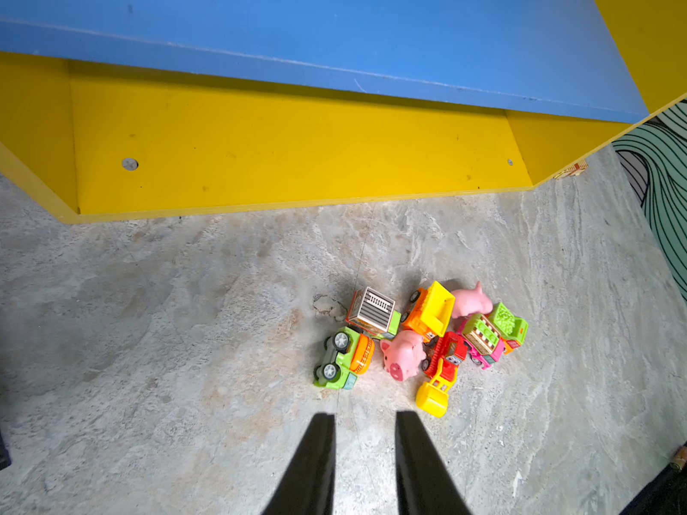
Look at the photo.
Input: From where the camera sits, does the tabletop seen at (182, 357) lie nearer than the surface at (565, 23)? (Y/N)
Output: Y
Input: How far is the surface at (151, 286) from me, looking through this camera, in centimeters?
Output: ~22.0 centimeters
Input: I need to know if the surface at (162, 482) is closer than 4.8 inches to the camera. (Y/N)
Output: N
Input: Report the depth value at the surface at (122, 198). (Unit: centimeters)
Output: ~22.0 centimeters
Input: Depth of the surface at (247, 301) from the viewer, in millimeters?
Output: ~238 millimeters
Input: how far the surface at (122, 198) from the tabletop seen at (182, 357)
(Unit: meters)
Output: ~0.115 meters
